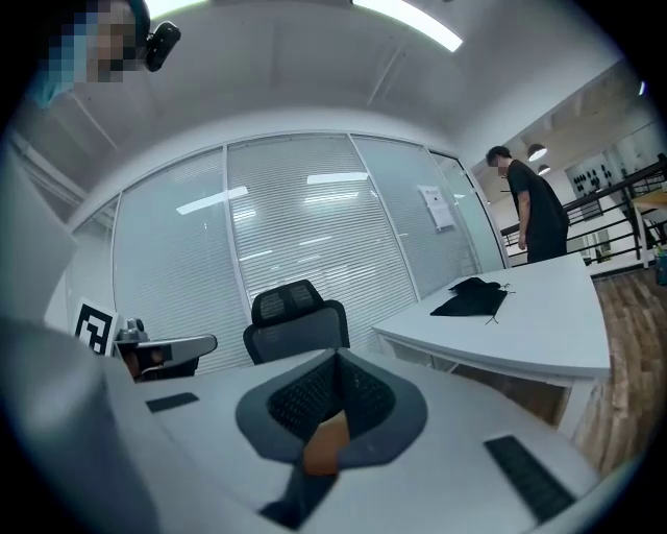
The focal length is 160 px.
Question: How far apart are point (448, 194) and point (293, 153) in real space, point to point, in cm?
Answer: 165.9

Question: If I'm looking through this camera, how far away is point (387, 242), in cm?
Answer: 109.4

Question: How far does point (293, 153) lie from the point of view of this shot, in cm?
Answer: 106.3

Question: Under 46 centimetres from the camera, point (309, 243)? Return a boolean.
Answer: False

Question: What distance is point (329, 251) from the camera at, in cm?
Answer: 97.7

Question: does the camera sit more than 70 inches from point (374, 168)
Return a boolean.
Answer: False

